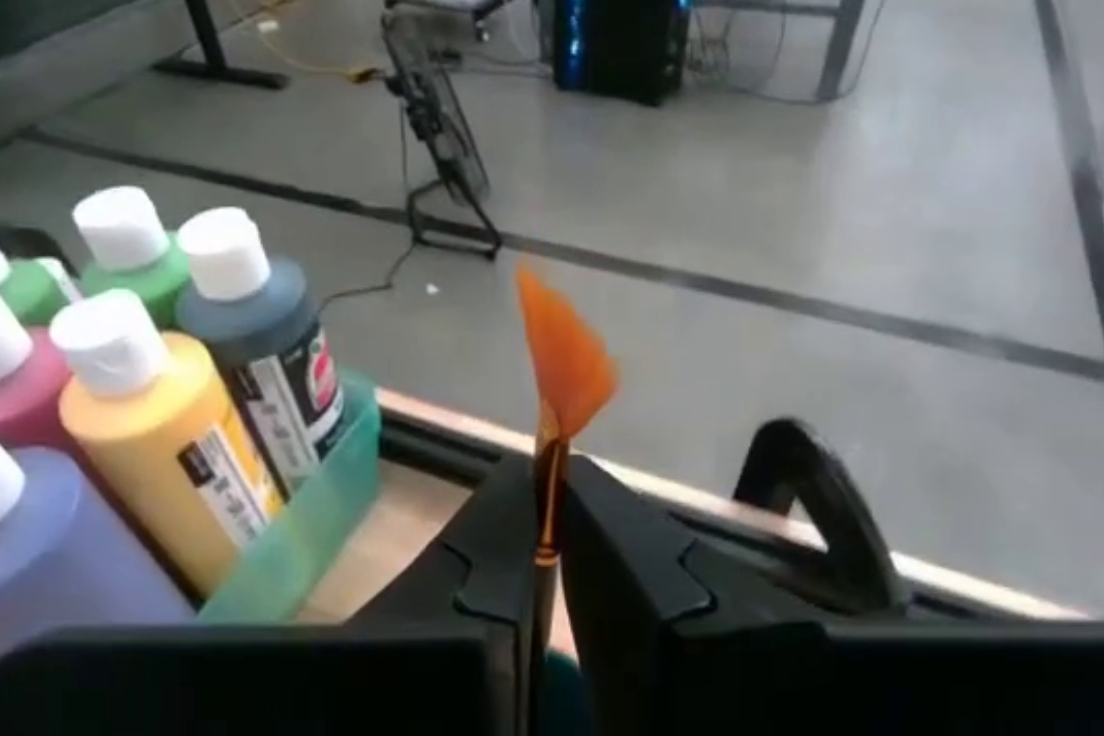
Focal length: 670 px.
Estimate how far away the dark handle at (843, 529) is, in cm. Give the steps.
True size ≈ 9.4 cm
Endpoints: (750, 444), (909, 589)
Apparent size = √((909 − 750)² + (589 − 444)²) = 215 px
Distance = focal length × true size ÷ apparent size = 670 × 9.4 ÷ 215 = 29.3 cm
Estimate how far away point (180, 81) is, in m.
2.977
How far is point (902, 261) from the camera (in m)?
1.796
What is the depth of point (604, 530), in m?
0.077
